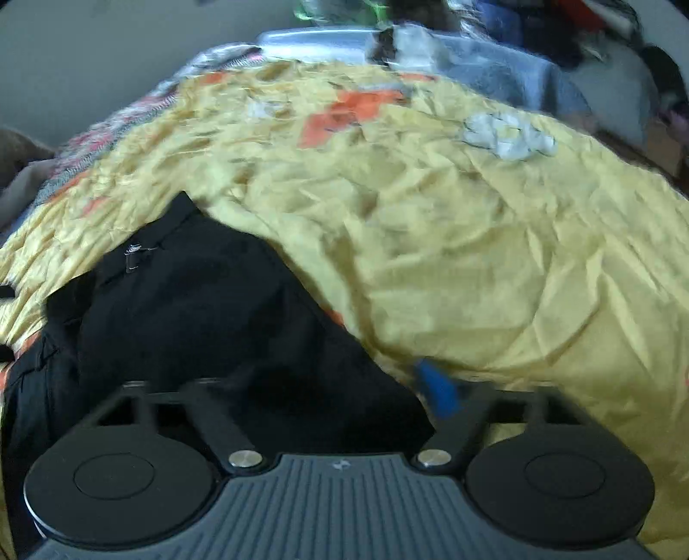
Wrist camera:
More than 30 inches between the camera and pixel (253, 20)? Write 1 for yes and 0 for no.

1

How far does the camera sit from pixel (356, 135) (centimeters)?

31.9 centimeters

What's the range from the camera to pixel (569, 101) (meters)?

0.484 meters

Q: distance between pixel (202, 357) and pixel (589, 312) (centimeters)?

22.6 centimeters

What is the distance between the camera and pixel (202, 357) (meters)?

0.162 meters

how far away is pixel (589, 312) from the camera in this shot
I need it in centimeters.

15.4 centimeters

